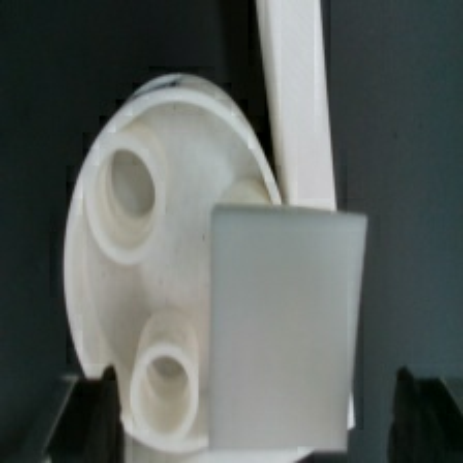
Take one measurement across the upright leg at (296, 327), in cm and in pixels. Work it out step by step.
True span ≈ 3.4 cm
Edge pixels: (211, 326), (356, 329)
Apparent span = √((356 − 211)² + (329 − 326)²) = 145 px
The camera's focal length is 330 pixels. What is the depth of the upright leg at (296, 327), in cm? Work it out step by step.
Depth = focal length × true span ÷ apparent span = 330 × 3.4 ÷ 145 = 7.7 cm
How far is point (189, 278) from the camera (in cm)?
16.5
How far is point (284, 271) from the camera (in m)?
0.074
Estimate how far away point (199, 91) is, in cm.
13.3
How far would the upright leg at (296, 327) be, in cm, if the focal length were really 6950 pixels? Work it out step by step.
Depth = focal length × true span ÷ apparent span = 6950 × 3.4 ÷ 145 = 163.0 cm
